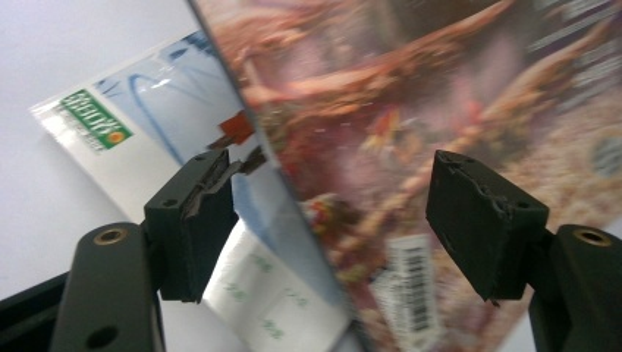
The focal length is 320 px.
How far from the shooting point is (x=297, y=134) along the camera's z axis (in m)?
0.108

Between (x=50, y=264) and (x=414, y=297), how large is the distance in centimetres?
15.8

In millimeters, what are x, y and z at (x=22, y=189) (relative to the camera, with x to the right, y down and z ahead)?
(-144, 7, 158)

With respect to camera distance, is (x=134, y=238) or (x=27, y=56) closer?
(x=134, y=238)

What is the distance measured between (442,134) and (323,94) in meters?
0.053

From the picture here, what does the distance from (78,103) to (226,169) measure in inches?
4.83

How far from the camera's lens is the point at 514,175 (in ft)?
0.469

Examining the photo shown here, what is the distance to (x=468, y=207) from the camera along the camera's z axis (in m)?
0.082

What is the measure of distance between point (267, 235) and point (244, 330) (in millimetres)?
39

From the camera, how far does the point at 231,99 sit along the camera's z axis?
17.9 cm

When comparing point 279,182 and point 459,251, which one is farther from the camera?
point 279,182

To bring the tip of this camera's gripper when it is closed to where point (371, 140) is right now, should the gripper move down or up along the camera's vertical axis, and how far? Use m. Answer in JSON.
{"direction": "up", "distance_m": 0.021}

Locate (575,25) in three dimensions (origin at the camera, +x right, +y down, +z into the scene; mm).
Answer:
(129, -73, 154)

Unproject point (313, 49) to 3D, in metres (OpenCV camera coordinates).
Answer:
(0.001, -0.044, 0.111)

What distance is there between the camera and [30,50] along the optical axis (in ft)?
0.682

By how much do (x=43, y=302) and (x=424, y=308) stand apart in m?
0.118

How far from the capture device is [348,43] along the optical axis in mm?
115

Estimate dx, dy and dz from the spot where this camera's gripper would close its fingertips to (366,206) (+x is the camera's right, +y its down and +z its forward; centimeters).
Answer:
(1.1, 0.4, 0.2)

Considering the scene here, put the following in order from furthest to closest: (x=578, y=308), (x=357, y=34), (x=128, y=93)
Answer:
(x=128, y=93) > (x=357, y=34) > (x=578, y=308)

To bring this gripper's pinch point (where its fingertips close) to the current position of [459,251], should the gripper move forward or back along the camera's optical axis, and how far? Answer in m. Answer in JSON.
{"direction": "back", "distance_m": 0.027}

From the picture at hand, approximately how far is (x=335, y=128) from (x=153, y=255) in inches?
2.77

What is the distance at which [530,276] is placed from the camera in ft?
0.233

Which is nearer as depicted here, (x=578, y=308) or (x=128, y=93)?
(x=578, y=308)

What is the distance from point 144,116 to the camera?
167 mm

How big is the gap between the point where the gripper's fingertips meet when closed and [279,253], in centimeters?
4.1

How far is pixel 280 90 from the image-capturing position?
107mm

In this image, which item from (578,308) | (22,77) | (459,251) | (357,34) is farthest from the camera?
(22,77)
